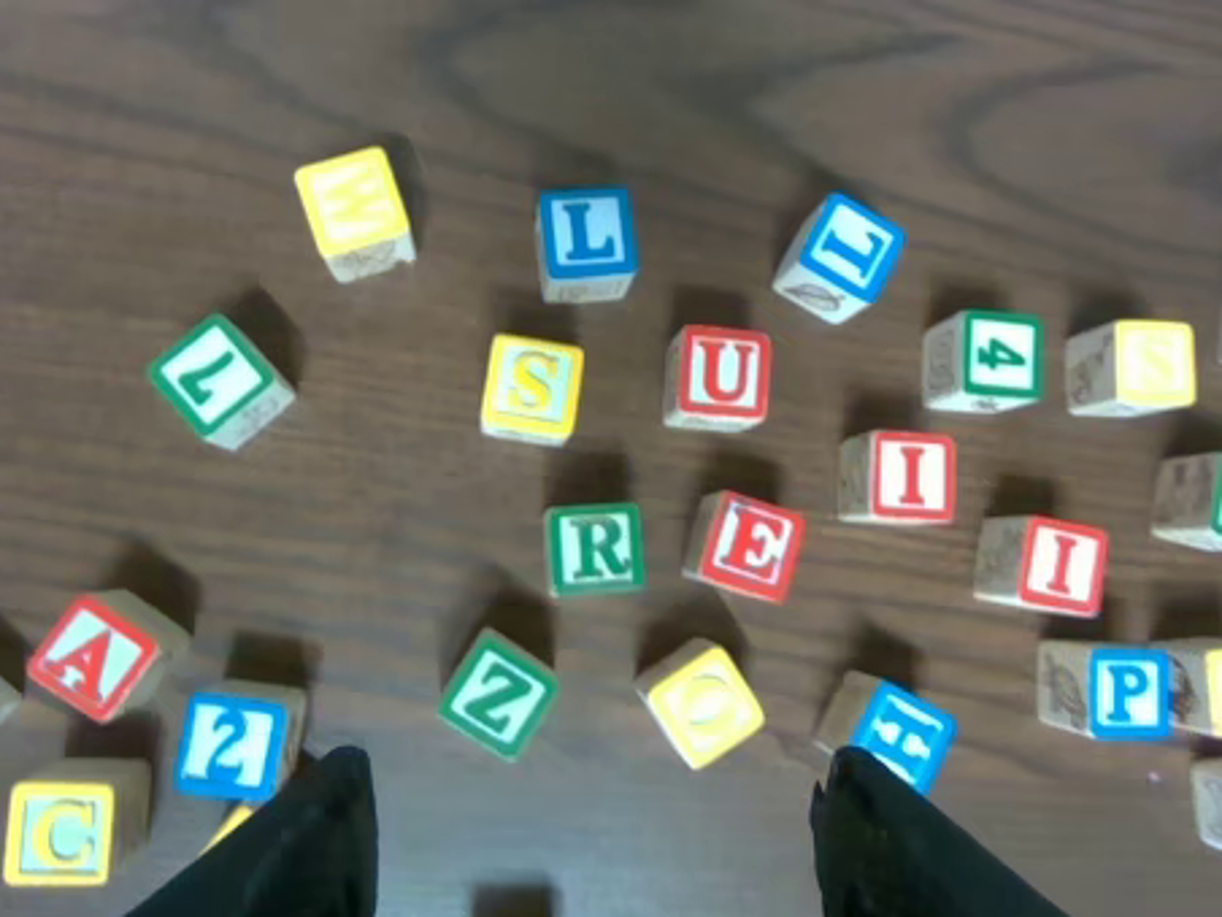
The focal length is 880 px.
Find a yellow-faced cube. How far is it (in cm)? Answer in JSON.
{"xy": [533, 388], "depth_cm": 28.6}
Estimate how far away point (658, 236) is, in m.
0.325
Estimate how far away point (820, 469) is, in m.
0.326
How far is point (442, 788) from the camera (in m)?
0.303
